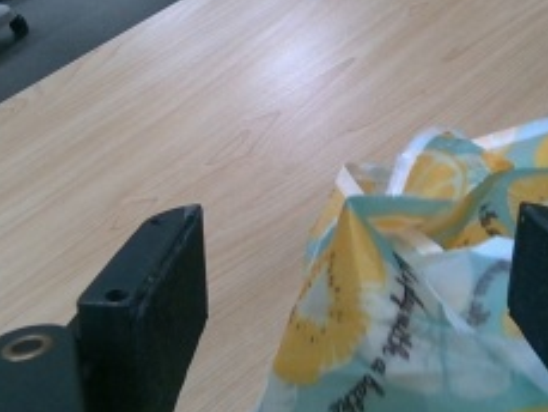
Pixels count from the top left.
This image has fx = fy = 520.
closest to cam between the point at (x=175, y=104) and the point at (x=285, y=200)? the point at (x=285, y=200)
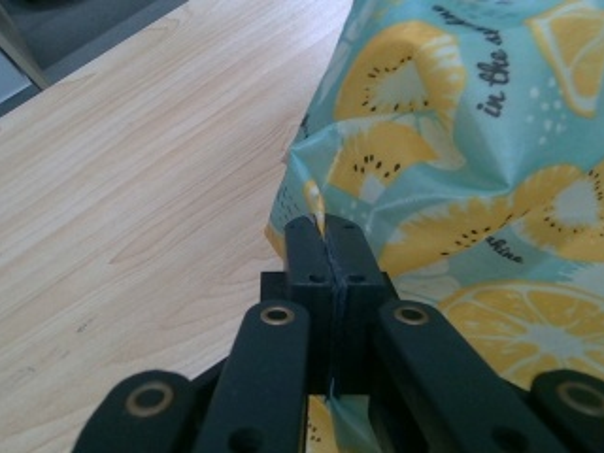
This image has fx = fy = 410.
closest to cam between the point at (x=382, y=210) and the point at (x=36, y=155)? the point at (x=382, y=210)
